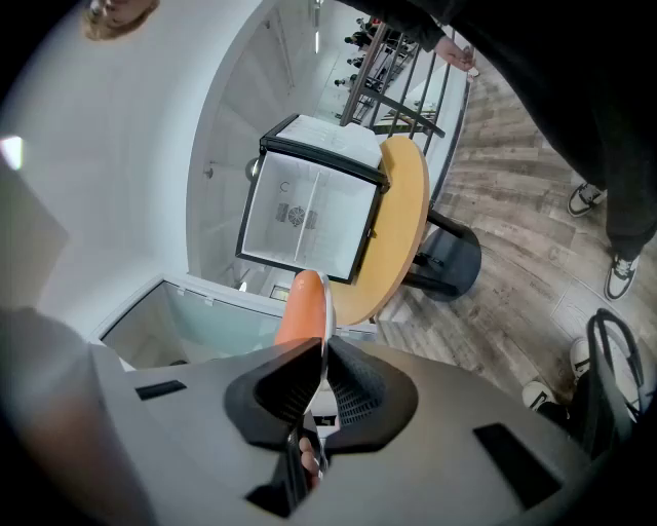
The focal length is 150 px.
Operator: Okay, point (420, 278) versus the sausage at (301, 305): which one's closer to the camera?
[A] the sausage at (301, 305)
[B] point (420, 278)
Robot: A
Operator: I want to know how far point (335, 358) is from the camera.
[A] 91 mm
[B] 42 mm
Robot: A
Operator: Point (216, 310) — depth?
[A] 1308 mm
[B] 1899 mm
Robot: A
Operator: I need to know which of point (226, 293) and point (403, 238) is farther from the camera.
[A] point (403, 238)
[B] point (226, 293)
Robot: B
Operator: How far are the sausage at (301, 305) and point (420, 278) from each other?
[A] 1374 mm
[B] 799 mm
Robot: B
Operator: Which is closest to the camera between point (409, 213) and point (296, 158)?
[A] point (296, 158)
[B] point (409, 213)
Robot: B
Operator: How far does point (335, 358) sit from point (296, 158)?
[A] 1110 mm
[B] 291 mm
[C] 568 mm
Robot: C
